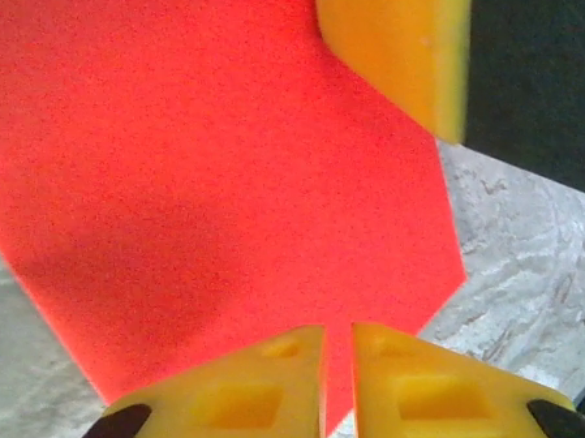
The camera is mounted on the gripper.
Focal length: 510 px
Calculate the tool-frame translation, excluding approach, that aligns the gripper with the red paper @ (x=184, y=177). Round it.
left 3cm, then up 3cm
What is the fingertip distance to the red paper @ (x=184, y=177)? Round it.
4cm
